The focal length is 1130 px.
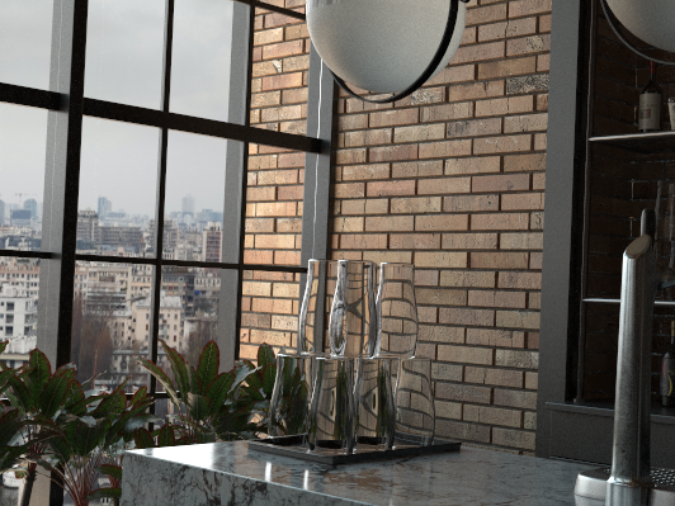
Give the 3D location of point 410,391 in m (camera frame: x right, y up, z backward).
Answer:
(0.16, -0.31, -2.50)

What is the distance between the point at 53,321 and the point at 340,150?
1.46 meters

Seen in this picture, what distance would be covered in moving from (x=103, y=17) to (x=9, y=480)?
1663 millimetres

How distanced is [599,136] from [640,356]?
2.12 m

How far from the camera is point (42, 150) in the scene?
4.00m

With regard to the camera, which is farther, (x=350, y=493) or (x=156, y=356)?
(x=156, y=356)

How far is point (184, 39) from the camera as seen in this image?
173 inches

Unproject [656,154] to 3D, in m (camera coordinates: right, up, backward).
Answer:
(1.19, 0.37, -4.14)

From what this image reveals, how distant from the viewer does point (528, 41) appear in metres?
4.10

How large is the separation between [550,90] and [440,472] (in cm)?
214

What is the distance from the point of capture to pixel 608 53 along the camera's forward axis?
4.08 meters

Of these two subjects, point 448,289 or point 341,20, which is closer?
point 341,20

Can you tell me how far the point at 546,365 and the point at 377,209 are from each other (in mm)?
1058

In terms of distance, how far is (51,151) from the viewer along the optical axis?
4.02m

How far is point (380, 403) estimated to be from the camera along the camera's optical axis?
2.41 m

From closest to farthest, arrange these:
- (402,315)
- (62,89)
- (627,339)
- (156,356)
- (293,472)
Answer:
(627,339)
(293,472)
(402,315)
(62,89)
(156,356)

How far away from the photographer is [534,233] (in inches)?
159

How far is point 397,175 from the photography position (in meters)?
4.55

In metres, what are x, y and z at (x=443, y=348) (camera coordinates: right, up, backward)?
(0.41, -0.37, -4.32)

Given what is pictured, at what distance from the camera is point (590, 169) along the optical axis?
155 inches

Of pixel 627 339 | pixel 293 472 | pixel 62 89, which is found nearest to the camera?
pixel 627 339

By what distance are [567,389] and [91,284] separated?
174 centimetres

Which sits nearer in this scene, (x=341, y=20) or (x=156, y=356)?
(x=341, y=20)
